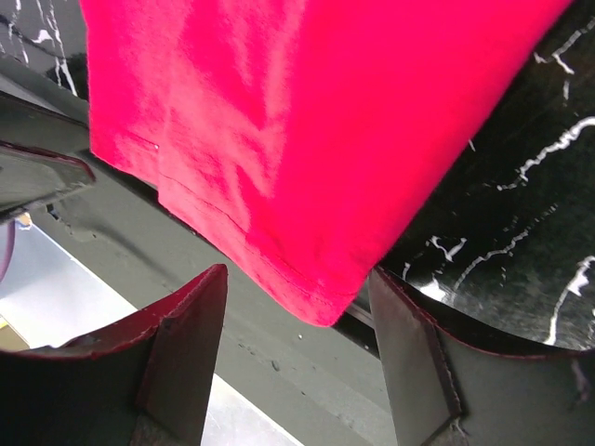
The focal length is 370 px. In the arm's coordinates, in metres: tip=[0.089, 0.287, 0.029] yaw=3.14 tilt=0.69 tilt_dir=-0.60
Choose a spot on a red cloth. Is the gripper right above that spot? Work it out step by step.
Red cloth: at (294, 125)
Where the gripper would land: (300, 271)
Error right in the picture: about -0.004 m
Error up in the picture: about 0.058 m
Picture right, in the arm's axes = (cos(yaw), sin(yaw)) = (cos(3.14), sin(3.14)) = (-1.000, 0.002)
Picture up, in the arm's axes = (-sin(yaw), cos(yaw)) = (-0.002, -1.000)
Move = error right * picture right + error up * picture up = -0.004 * (-1.000, 0.002) + 0.058 * (-0.002, -1.000) = (0.004, -0.058) m
Goal = tip + move = (0.089, 0.287) + (0.004, -0.058) = (0.093, 0.229) m
Distance to move = sqrt(0.004^2 + (-0.058)^2) = 0.058 m
Lined up (within 0.02 m)? 0.058 >= 0.02, so no
